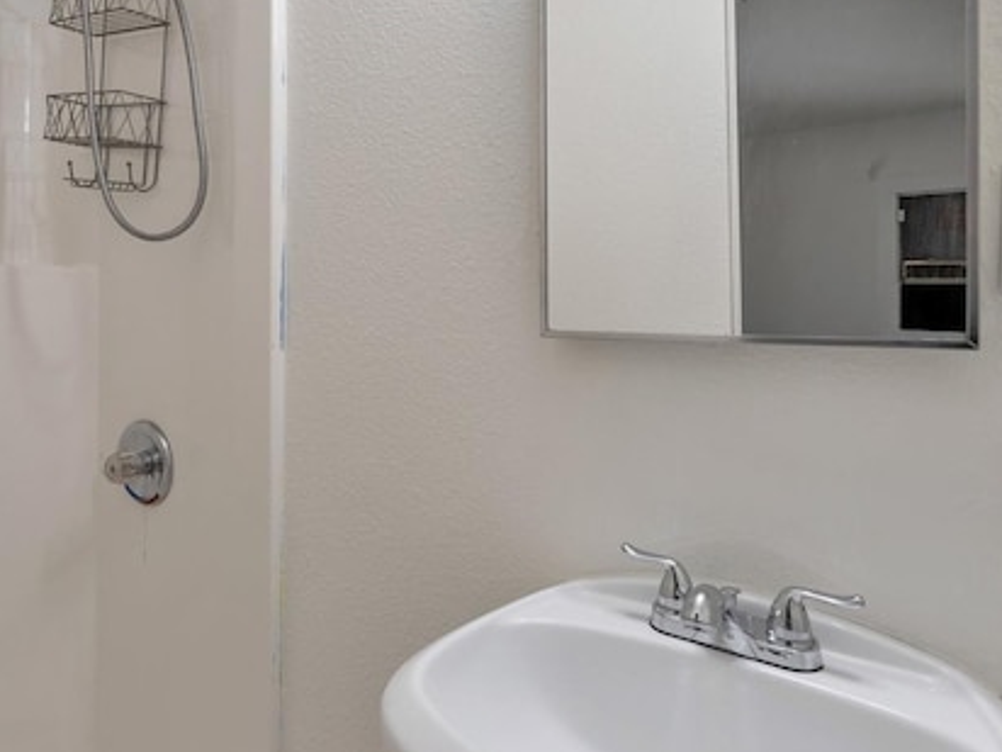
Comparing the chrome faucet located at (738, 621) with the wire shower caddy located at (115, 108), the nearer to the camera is the chrome faucet.
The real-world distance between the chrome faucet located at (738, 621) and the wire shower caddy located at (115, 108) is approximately 120.7 centimetres.
